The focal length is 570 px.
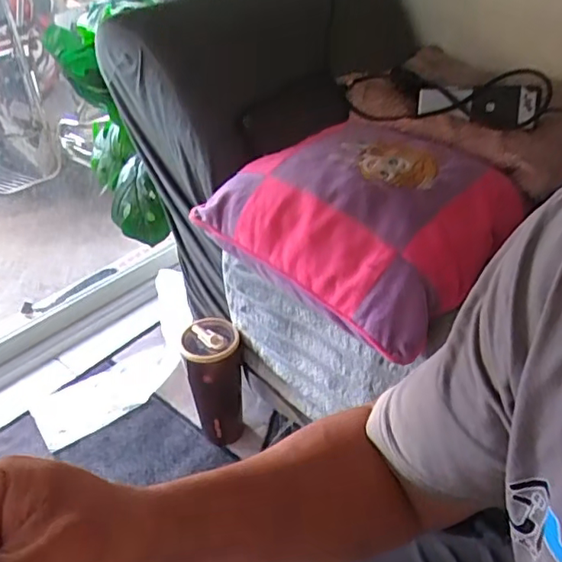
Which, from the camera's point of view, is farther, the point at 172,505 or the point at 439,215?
the point at 439,215

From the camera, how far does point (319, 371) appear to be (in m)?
0.739

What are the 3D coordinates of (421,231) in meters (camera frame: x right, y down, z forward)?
(0.148, -0.052, 0.599)

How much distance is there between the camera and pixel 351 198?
624 mm

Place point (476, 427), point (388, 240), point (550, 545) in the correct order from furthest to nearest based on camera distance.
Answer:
point (388, 240)
point (476, 427)
point (550, 545)

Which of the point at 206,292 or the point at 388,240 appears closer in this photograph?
the point at 388,240

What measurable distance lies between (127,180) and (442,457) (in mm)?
695

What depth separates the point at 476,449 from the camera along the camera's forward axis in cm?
33.3

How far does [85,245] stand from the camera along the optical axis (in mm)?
1839

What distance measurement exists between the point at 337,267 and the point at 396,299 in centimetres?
7.5

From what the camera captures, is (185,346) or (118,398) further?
(118,398)

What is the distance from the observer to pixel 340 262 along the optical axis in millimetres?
616

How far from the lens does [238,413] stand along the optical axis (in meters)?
0.957

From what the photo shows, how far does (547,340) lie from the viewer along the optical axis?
0.265 m

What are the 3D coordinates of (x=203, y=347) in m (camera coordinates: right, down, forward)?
(-0.114, 0.098, 0.839)

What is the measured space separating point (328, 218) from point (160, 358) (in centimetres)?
59.1

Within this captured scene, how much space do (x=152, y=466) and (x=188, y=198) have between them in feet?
1.450

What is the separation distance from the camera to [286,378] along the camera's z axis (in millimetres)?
788

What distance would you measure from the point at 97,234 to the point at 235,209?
125.7cm

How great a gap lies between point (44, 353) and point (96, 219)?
79.7 centimetres

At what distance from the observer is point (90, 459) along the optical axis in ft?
3.046

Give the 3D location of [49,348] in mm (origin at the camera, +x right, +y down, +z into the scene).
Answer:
(-453, 132, 1111)

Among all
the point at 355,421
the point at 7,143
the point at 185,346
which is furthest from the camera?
the point at 7,143
